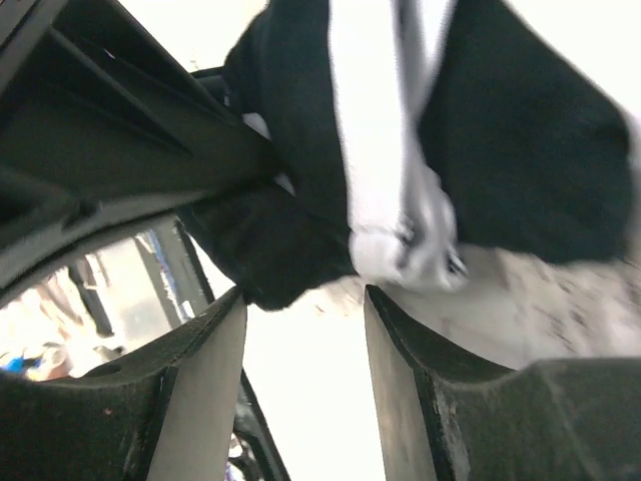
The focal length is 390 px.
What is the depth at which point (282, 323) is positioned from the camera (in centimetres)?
22.1

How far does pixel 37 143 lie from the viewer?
0.301 ft

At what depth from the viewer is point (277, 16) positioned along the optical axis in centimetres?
10.7

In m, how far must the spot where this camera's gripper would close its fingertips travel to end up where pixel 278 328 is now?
0.09

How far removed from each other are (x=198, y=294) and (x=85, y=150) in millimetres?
234

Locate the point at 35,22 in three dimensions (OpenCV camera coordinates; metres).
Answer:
(-0.067, -0.051, 0.090)

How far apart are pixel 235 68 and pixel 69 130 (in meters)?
0.06

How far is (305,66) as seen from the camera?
104 mm

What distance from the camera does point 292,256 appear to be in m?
0.13

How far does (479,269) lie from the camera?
0.377 ft

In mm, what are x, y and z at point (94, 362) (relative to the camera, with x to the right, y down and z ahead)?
(-600, 314, 1021)

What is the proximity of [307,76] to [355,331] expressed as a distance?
0.355ft

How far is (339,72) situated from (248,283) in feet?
0.23

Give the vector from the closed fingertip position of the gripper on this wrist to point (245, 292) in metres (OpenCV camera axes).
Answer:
(-0.020, -0.003, -0.016)

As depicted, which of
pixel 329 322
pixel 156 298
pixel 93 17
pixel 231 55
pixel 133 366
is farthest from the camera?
pixel 156 298

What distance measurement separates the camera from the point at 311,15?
0.326 ft

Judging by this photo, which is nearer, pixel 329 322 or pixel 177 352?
pixel 177 352

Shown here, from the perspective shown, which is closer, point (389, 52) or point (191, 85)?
point (389, 52)

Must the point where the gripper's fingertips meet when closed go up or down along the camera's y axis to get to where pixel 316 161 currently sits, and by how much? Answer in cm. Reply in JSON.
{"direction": "up", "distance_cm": 4.2}

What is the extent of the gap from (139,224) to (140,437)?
8.0 cm

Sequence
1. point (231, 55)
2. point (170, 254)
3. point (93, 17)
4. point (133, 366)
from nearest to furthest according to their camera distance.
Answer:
point (133, 366)
point (93, 17)
point (231, 55)
point (170, 254)

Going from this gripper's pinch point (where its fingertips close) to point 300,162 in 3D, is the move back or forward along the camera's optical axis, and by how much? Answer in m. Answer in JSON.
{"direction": "back", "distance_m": 0.030}

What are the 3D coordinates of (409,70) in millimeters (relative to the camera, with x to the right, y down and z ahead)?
(18, -37, 84)

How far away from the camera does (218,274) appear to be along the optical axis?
0.875 ft

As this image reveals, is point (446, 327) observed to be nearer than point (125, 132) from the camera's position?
No

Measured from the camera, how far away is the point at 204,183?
4.81 inches
